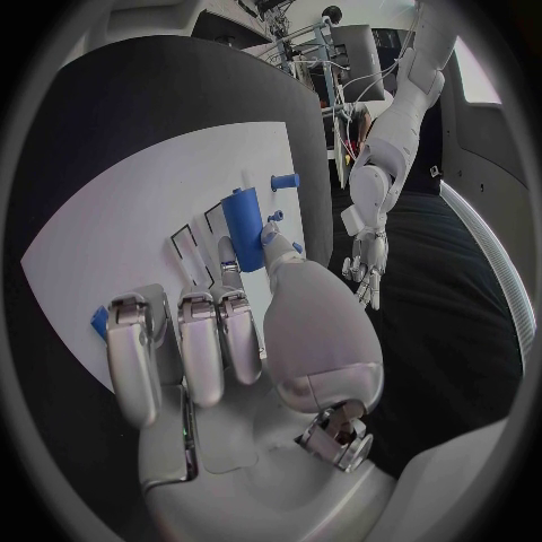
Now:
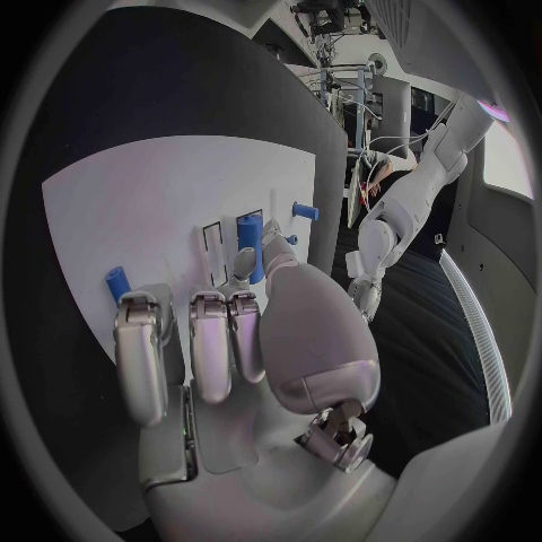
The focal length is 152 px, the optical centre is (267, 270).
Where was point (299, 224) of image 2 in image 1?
[283, 197]
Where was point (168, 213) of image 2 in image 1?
[135, 236]
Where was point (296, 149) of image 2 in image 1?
[261, 122]
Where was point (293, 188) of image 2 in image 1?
[266, 162]
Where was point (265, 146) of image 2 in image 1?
[224, 130]
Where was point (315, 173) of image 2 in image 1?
[289, 141]
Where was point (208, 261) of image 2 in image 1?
[186, 268]
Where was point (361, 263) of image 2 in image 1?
[359, 217]
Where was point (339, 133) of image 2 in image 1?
[307, 94]
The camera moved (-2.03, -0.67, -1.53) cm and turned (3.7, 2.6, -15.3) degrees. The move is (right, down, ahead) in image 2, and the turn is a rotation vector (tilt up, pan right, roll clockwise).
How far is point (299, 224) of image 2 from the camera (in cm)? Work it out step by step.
In image 1: (283, 197)
Lens distortion: too large to triangulate
Depth by eye ~ 29.2 cm
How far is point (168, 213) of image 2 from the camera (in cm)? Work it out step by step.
In image 1: (135, 236)
Lens distortion: too large to triangulate
Depth by eye ~ 10.5 cm
